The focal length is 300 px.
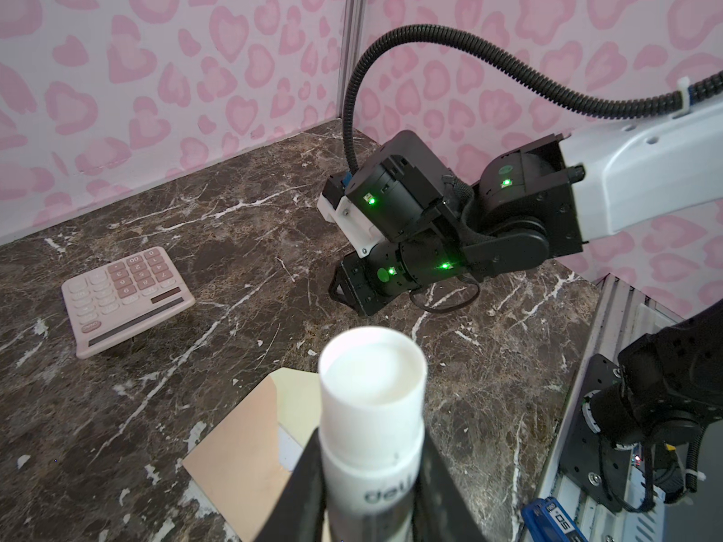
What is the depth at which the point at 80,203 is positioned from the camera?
494 mm

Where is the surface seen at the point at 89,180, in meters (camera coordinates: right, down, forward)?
(-0.435, -0.135, 0.495)

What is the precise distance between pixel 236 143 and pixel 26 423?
52.6 centimetres

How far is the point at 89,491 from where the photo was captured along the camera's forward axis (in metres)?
0.289

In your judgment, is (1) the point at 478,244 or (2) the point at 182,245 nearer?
(1) the point at 478,244

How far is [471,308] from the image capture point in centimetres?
49.0

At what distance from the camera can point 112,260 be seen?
1.442ft

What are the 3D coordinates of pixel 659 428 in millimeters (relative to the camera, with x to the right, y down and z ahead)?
(308, 152, 305)

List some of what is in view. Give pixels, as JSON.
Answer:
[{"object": "white glue stick", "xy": [371, 390]}]

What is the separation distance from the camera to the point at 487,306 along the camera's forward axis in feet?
1.639

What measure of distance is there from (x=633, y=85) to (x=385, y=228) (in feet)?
1.696

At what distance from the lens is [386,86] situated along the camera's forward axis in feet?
2.407

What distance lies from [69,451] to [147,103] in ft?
1.523

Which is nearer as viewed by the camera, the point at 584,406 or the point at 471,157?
the point at 584,406

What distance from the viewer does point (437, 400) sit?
39.1cm

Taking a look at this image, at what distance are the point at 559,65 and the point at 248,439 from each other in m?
0.700

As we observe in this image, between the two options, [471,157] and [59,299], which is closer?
[59,299]

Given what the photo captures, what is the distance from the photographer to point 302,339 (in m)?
0.412
